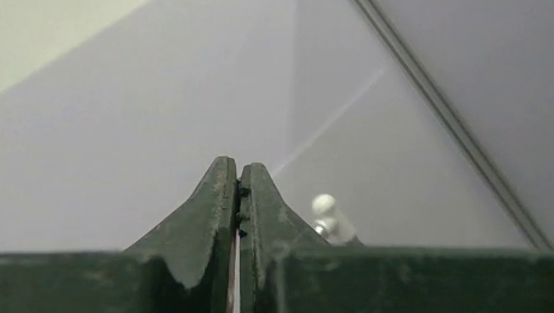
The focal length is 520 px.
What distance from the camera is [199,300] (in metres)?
0.046

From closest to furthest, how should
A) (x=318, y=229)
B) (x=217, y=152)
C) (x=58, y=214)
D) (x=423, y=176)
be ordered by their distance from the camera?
(x=318, y=229)
(x=58, y=214)
(x=217, y=152)
(x=423, y=176)

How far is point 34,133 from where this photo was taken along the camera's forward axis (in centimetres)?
73.7

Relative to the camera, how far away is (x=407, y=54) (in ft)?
3.533

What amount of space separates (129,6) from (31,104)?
25.3 centimetres

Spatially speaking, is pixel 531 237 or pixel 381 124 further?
pixel 531 237

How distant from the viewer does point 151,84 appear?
0.830 meters

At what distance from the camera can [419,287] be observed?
0.114 ft

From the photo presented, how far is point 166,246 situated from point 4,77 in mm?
804

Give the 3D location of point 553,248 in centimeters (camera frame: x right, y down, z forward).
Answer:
(57.6, 18.9, 114.3)

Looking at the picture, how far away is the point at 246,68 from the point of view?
3.009 feet

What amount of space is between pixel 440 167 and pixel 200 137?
507mm

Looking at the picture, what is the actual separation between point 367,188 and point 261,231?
907mm

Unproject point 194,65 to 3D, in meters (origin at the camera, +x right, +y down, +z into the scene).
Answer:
(-0.142, -0.156, 0.872)

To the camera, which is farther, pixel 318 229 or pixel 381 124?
pixel 381 124

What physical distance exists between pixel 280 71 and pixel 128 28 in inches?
11.09

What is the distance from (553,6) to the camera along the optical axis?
0.827 metres

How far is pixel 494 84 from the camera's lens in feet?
3.245

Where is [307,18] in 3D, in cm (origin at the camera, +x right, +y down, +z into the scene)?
(5.8, -26.9, 99.9)

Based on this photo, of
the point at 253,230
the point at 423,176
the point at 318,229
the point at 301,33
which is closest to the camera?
the point at 253,230

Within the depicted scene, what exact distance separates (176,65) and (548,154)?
2.324 feet

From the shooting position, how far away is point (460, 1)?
0.927 m

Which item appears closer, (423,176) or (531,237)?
(423,176)
